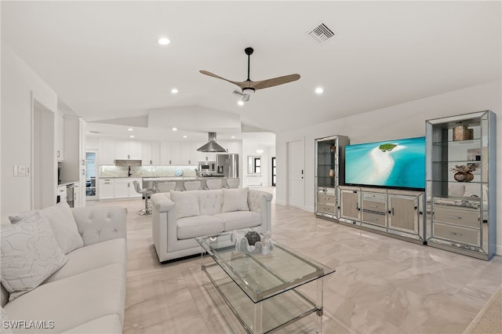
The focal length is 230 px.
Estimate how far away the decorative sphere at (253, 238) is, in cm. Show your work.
Opposite edges: (244, 236), (260, 236)
Physical size ≈ 16.8 cm
Apparent size = 260 - 244 = 16 px
Depth = focal length · physical size / apparent size = 230 · 16.8 / 16 = 241.5 cm
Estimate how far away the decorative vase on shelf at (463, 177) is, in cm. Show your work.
Opposite edges: (453, 176), (473, 176)
Physical size ≈ 29.9 cm
Apparent size = 473 - 453 = 20 px
Depth = focal length · physical size / apparent size = 230 · 29.9 / 20 = 343.9 cm
